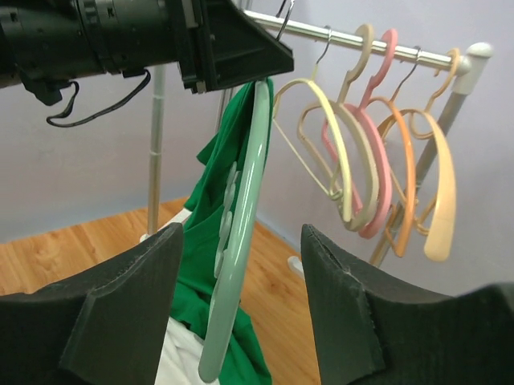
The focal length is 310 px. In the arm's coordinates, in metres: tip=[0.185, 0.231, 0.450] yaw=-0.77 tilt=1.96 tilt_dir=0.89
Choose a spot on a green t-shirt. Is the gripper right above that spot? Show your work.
Green t-shirt: pixel (245, 368)
Going straight down, the gripper lands at: (231, 270)
Offset right in the image ≈ 0.047 m
Offset up in the image ≈ 0.083 m, ignoring height (the point only appears below the landing spot because of the viewpoint)
Image right, in the arm's axes = (cos(yaw), sin(yaw)) = (cos(-0.77), sin(-0.77)) = (0.718, -0.696)
Image up, in the arm's axes = (-sin(yaw), cos(yaw)) = (0.696, 0.718)
Move = offset right × image right + offset up × image up = 0.047 × (0.718, -0.696) + 0.083 × (0.696, 0.718) = (0.092, 0.027) m
Target = tip + move = (0.185, 0.231) + (0.092, 0.027) = (0.277, 0.258) m
Distance to move = √(0.092² + 0.027²) = 0.096 m
Lined up (within 0.02 m)? 0.096 ≥ 0.02, so no
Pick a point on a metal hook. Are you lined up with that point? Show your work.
Metal hook: pixel (327, 27)
Going straight down, the gripper lands at: (231, 270)
Offset right in the image ≈ 0.089 m
Offset up in the image ≈ 0.384 m
Image right, in the arm's axes = (cos(yaw), sin(yaw)) = (cos(-0.77), sin(-0.77)) = (0.718, -0.696)
Image up, in the arm's axes = (-sin(yaw), cos(yaw)) = (0.696, 0.718)
Move = offset right × image right + offset up × image up = 0.089 × (0.718, -0.696) + 0.384 × (0.696, 0.718) = (0.331, 0.214) m
Target = tip + move = (0.185, 0.231) + (0.331, 0.214) = (0.516, 0.445) m
Distance to move = √(0.331² + 0.214²) = 0.394 m
Lined up (within 0.02 m)? 0.394 ≥ 0.02, so no
